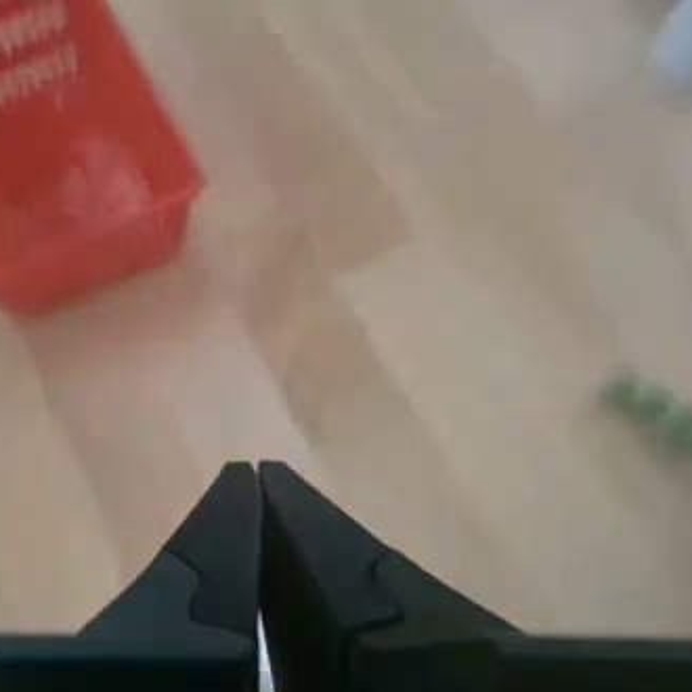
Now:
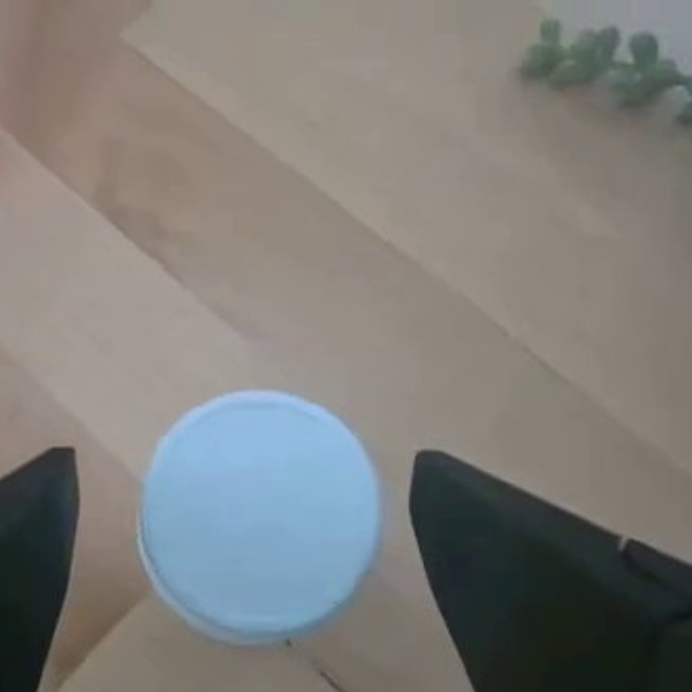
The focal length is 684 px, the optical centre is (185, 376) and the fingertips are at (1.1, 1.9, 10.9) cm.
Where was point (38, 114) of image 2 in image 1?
[260, 310]
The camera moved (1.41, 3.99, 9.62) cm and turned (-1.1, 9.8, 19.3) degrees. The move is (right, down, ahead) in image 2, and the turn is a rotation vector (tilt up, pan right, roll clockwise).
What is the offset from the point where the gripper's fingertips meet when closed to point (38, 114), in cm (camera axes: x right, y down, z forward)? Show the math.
Same point in image 1: (260, 310)
Lens distortion: small
Without the rotation = (260, 310) rotated by (1.1, -9.8, -19.3) degrees = (117, 295)
Shift in y = 295 − 114 = 181 px
Pixels from centre = 295 − 376 = -81 px
Depth = (focal length × move down − pixels from centre × move ahead) ÷ shift = (684 × 3.99 − (-81) × 9.62) ÷ 181 = (2729.16 − (-779.22)) ÷ 181 = 3508.38 ÷ 181 = 19.4 cm
Right of the camera = (x − centre x) × depth ÷ focal length = (38 − 185) × 19.4 ÷ 684 = -4.2 cm
Down from the camera = (y − centre y) × depth ÷ focal length = (114 − 376) × 19.4 ÷ 684 = -7.4 cm
From the fingertips = (right, down, depth) − fingertips = (-4.2, -7.4, 19.4) − (1.1, 1.9, 10.9) = (-5.3, -9.3, 8.5) cm
Would closing now pinch that exact spot? no
